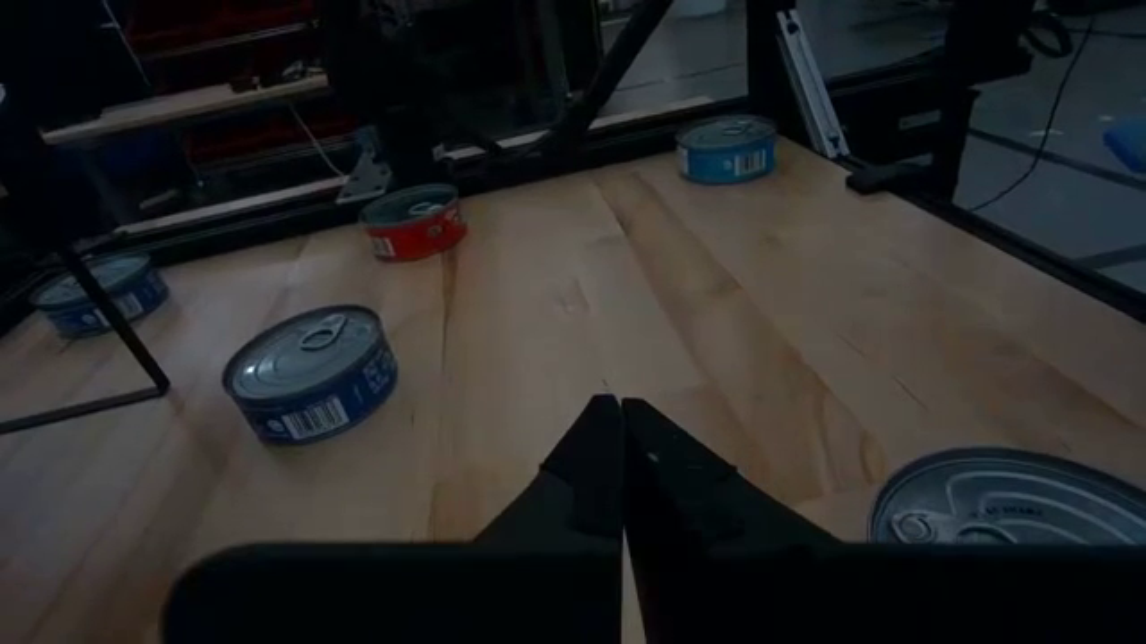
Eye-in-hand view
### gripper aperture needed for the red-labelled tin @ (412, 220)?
about 2.9 inches

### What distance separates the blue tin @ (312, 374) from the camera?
about 11.6 inches

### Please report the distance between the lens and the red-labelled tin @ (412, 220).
about 18.0 inches

